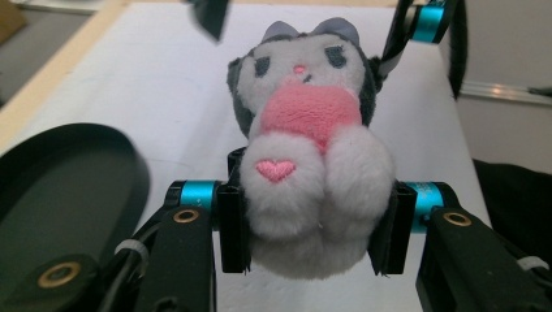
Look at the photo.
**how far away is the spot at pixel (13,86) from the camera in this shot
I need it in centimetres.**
about 142.0 centimetres

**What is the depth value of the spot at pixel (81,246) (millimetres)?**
about 250 millimetres

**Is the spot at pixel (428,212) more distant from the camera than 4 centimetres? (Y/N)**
Y

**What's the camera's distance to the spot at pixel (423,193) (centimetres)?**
about 8.1 centimetres

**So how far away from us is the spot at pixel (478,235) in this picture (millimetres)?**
about 63 millimetres

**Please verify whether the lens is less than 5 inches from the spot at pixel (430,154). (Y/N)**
N

